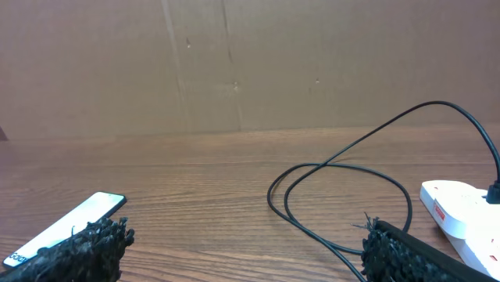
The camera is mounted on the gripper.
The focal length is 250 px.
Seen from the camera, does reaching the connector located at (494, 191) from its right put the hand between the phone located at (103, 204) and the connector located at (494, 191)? no
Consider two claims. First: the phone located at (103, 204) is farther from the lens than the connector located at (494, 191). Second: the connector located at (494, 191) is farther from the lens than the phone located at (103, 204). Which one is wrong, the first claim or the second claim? the second claim
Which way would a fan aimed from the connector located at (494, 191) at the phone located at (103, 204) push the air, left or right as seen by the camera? left
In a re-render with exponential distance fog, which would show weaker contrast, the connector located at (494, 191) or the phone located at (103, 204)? the phone
